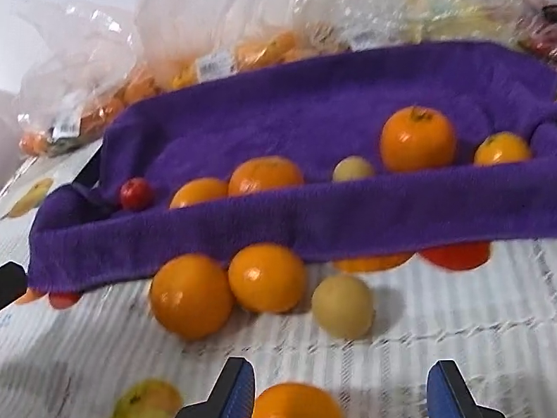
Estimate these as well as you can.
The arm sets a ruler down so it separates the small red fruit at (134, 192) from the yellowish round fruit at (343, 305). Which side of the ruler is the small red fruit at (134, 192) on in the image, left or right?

left

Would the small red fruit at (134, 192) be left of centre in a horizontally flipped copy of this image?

no

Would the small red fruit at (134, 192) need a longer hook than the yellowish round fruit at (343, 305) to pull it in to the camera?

yes

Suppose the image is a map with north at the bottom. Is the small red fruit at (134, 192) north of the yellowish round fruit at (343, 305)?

no

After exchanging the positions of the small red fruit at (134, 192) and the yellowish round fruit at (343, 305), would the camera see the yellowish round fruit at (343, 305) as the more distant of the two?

yes

